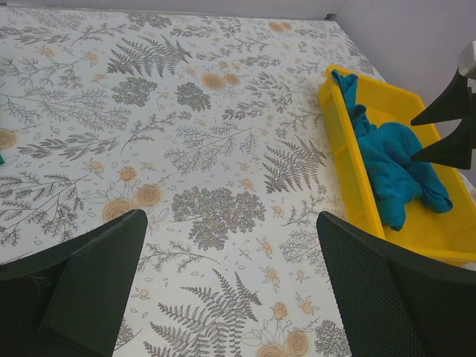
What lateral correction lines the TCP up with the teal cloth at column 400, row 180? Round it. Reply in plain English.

The left-right offset of the teal cloth at column 400, row 180 with respect to the end effector is 26 cm to the right.

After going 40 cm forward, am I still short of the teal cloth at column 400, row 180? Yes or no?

no

